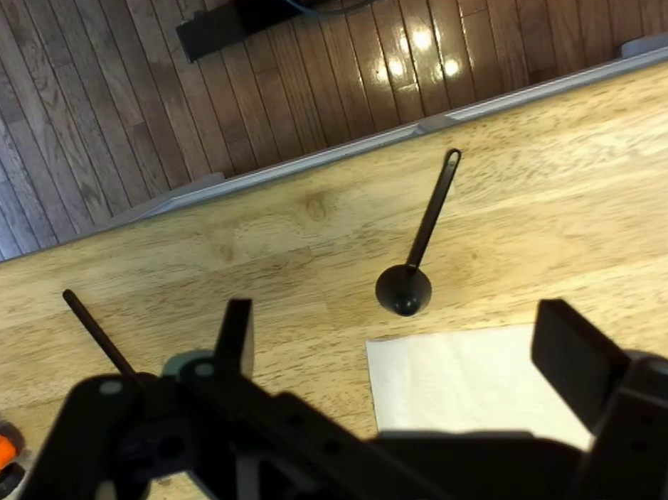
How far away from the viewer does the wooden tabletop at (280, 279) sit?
351 millimetres
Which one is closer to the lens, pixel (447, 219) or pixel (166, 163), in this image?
Pixel (447, 219)
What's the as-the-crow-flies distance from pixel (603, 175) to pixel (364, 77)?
962 millimetres
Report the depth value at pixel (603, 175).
319 millimetres
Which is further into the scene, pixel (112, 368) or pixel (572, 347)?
Pixel (112, 368)
